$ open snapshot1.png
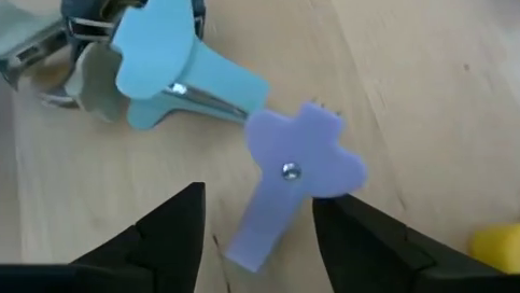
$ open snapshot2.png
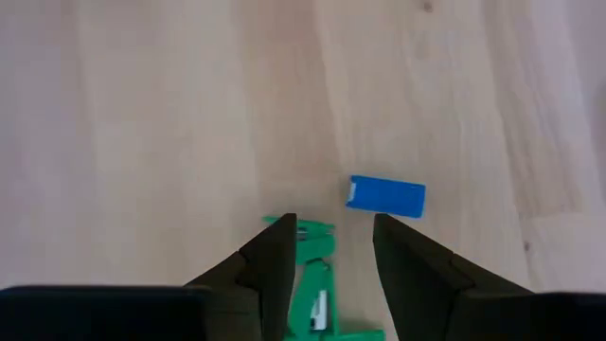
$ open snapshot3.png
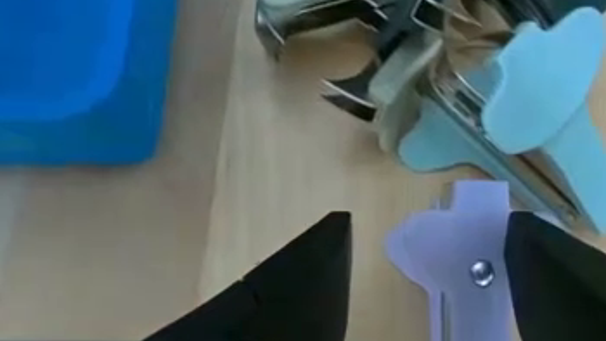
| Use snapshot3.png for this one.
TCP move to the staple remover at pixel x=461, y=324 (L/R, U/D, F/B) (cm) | right 0.6; down 1.2; back 1.1 |
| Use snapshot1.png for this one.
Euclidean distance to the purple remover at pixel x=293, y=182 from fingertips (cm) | 2.0 |
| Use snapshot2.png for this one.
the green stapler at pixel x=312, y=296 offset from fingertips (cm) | left 0.6; down 6.3; forward 3.6 |
